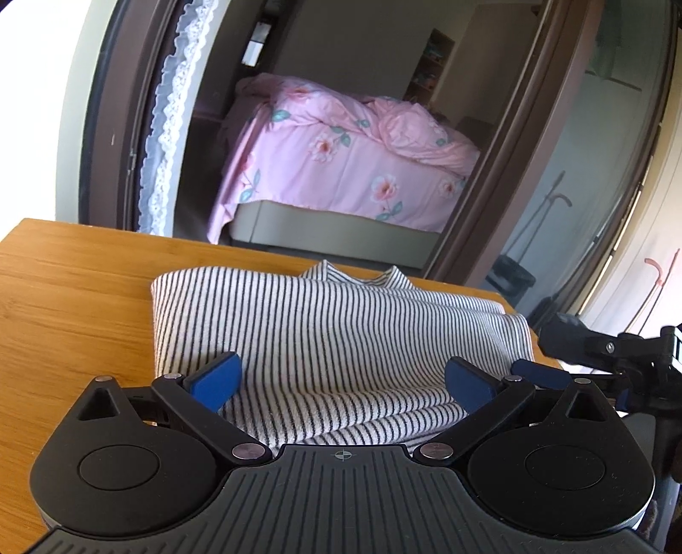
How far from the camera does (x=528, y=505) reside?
0.04 meters

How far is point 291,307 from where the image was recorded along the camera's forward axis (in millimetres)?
176

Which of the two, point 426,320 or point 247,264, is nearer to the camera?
point 426,320

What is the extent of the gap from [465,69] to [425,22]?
683mm

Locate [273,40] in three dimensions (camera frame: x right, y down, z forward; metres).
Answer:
(-0.700, -2.483, 2.583)

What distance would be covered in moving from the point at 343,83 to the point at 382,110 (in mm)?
2094

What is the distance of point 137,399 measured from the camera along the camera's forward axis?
0.08 meters

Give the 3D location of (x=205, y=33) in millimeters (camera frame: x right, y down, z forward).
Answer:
(-279, -506, 465)

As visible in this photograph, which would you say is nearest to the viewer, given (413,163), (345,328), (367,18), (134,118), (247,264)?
(345,328)

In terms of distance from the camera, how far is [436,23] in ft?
8.17

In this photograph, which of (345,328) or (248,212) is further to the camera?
(248,212)

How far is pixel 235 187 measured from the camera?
0.98 m

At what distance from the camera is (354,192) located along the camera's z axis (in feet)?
3.90

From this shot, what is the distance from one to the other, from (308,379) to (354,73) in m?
3.30

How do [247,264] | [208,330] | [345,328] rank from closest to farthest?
[208,330] < [345,328] < [247,264]

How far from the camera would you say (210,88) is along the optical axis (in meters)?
2.93

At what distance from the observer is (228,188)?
1006 mm

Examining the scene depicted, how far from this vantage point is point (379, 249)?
56.18 inches

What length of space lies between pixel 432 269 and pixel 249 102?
1.00 m

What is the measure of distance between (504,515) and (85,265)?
266 millimetres

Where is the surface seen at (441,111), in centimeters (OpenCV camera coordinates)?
(103.8, -176.1, 289.5)

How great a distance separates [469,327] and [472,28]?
12.331 ft

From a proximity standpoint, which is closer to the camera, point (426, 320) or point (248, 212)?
point (426, 320)
